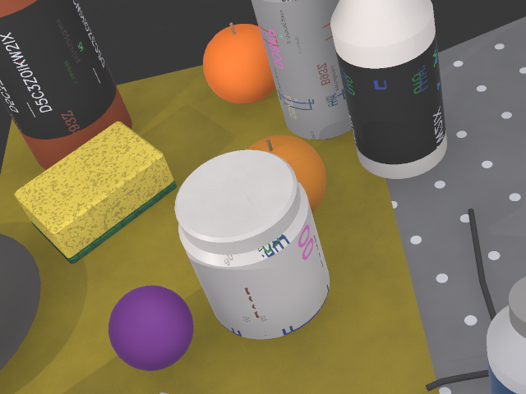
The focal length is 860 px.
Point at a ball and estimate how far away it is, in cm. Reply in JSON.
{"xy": [150, 327], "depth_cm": 51.8}
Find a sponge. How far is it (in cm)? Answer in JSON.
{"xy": [96, 190], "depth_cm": 63.0}
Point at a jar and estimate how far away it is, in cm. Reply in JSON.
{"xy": [253, 243], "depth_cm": 48.4}
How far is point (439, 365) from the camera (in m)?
0.51
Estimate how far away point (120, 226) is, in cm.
64.9
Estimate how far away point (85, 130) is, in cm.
68.3
